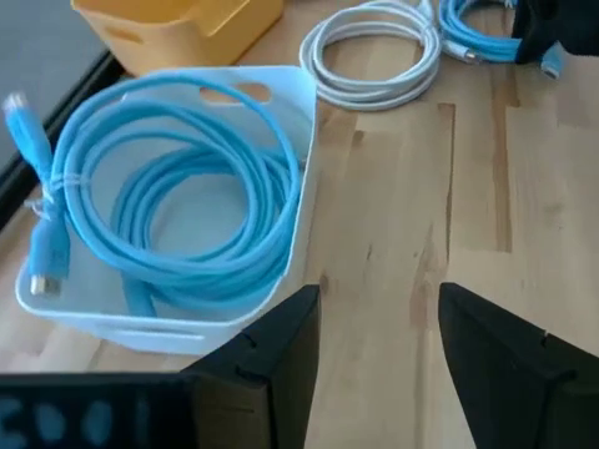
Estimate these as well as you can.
Prompt: How far sideways must you move the gripper to be aligned with the white bin located at column 202, row 210? Report lengths in centimetres. Roughly is fine.
Response: Left 12 centimeters

Prompt: How far sideways must you move the gripper to be aligned with the yellow bin located at column 160, row 33? Report lengths in centimetres. Roughly is fine.
Response: Left 17 centimeters

Prompt: How much more forward travel do the fingers need to be level with the yellow bin located at column 160, row 33? Report lengths in centimetres. Roughly is fine.
Response: Around 30 centimeters

Prompt: if the hand moves 50 centimeters straight ahead, does it still fall short of the white bin located at column 202, row 210
Response: No

Prompt: Up-down offset from the TCP line to the yellow bin located at column 160, row 33, per the wrist camera? Report lengths in centimetres. Roughly is fine.
Response: Up 10 centimeters

